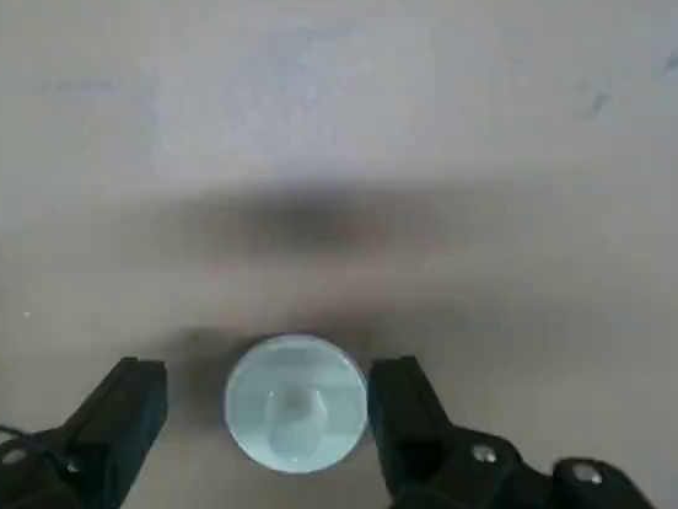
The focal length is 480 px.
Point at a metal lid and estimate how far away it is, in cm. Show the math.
Position in the image: (295, 402)
Edge pixels: (296, 335), (296, 472)
Apparent span = 472 - 335 = 137 px
Actual span: about 5.9 cm
Depth = focal length * actual span / apparent span = 480 * 5.9 / 137 = 20.7 cm
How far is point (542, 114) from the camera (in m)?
0.189
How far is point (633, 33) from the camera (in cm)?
18.5
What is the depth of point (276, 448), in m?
0.203
